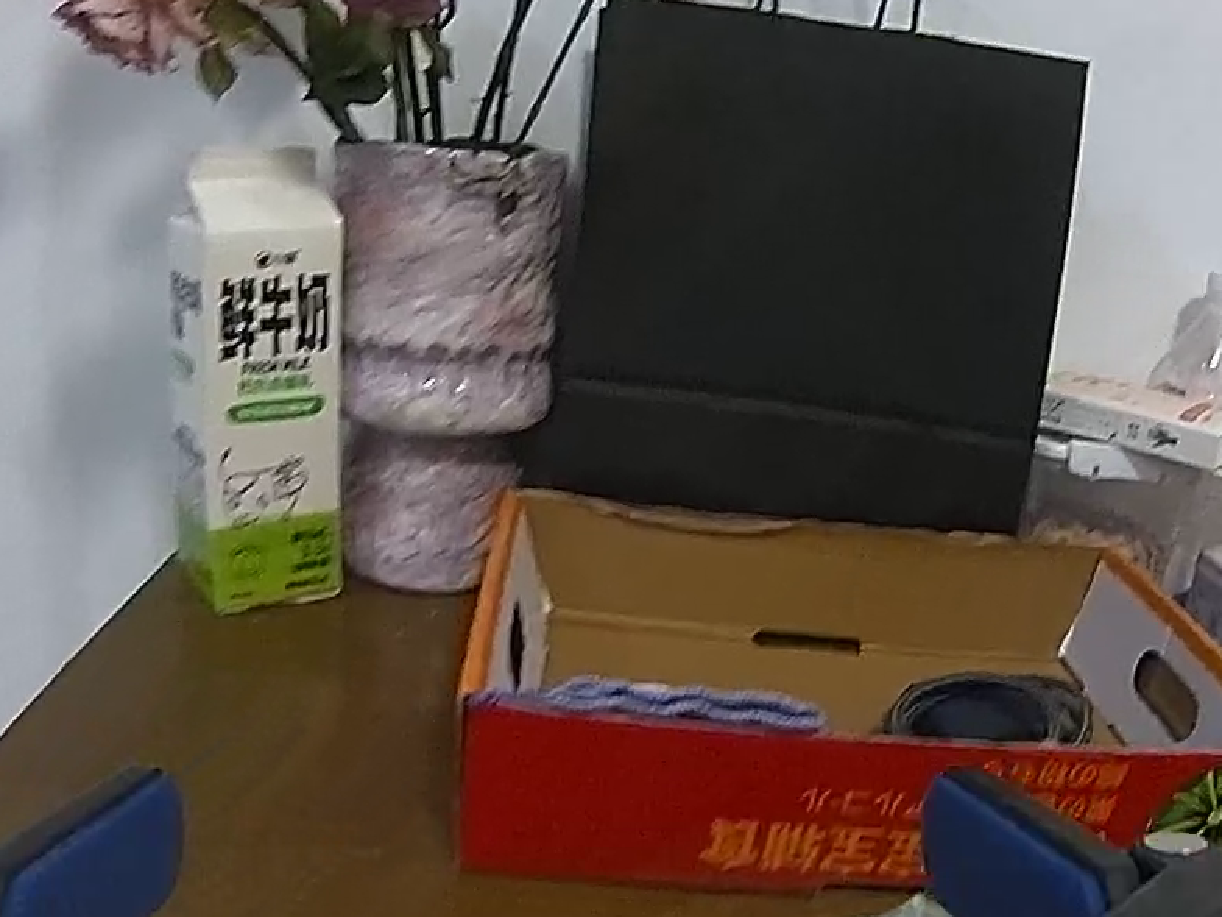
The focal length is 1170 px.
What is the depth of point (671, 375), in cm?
60.0
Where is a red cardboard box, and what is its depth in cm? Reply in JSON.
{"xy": [873, 816], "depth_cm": 38.7}
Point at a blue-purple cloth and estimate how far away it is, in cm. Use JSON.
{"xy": [686, 707], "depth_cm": 38.6}
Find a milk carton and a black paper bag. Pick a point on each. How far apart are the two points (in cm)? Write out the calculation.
Milk carton: at (257, 387), depth: about 56.3 cm
Black paper bag: at (811, 278), depth: about 57.8 cm
Offset across the image: about 28.4 cm
Depth offset = 57.8 - 56.3 = 1.5 cm
Total distance = sqrt(offset across the image^2 + depth offset^2) = sqrt(28.4^2 + 1.5^2) = 28.4 cm
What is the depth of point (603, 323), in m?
0.60
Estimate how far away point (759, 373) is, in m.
0.59
